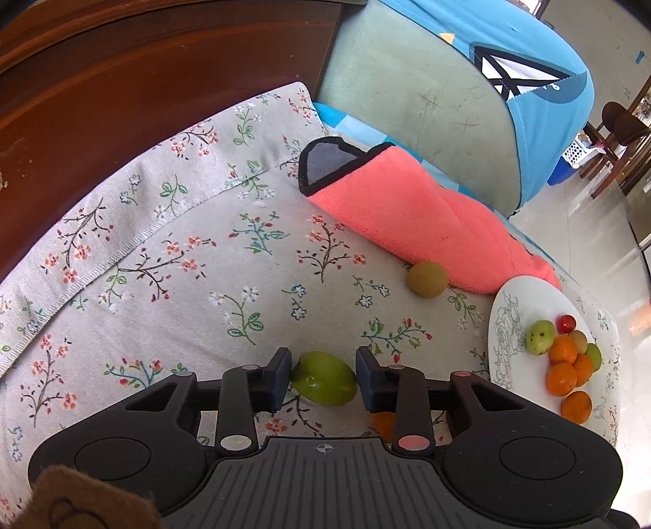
- Is the spot at (113,162) farther from the camera than the spot at (545,333)? Answer yes or no.
= No.
- Is the spot at (278,197) farther from the camera than the spot at (379,307)? Answer yes or no.
= Yes.
- Is the spot at (284,90) farther from the camera than the spot at (267,382)? Answer yes or no.
= Yes.
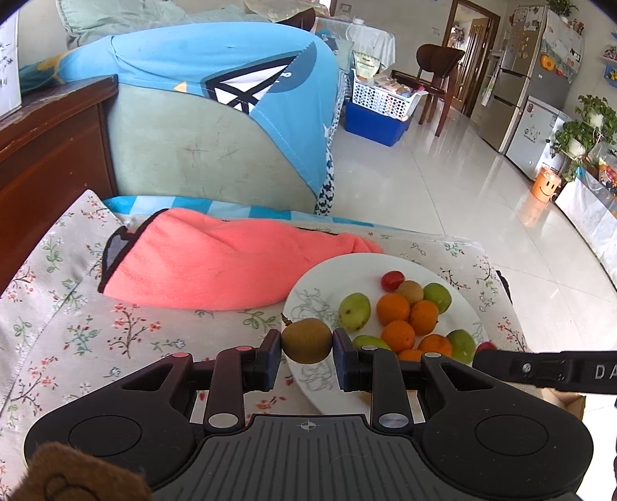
- Is the spot at (173,362) farther from the camera than the spot at (209,246)? Answer yes or no.
= No.
- Is the spot at (223,218) farther from the camera than the spot at (466,217)? Answer yes or no.
= No.
- Is the spot at (177,164) farther from the camera than the spot at (452,228)? Answer yes or no.
= No.
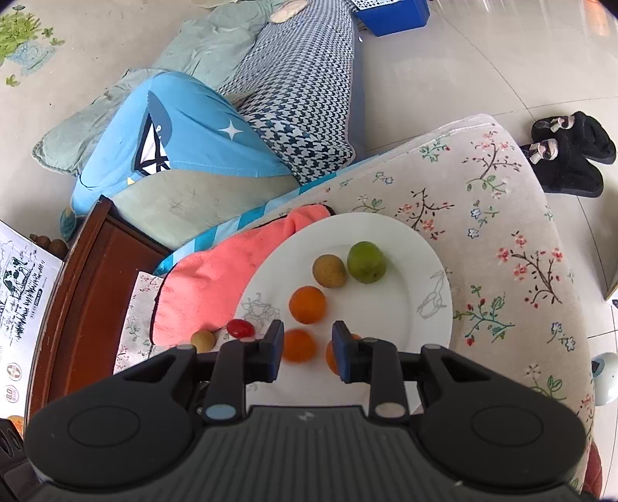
- Is the spot at (257,190) farther from the camera than the spot at (428,171)? Answer yes or no.
= Yes.
- Is the spot at (464,256) farther from the camera than the spot at (537,377)? Answer yes or no.
= Yes.
- Is the spot at (526,271) farther from the camera than the spot at (150,472)? Answer yes or no.
= Yes.
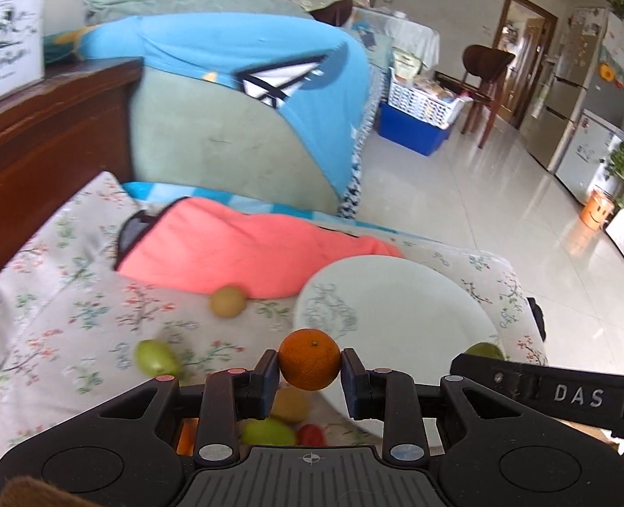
- Is the spot at (111,153) farther from the camera than the spot at (405,54)? Answer yes or no.
= No.
- Is the spot at (222,244) farther from the camera than the spot at (432,161)? Answer yes or no.
= No.
- Is the spot at (234,198) farther from the camera than the spot at (337,258)? Answer yes or no.
= Yes.
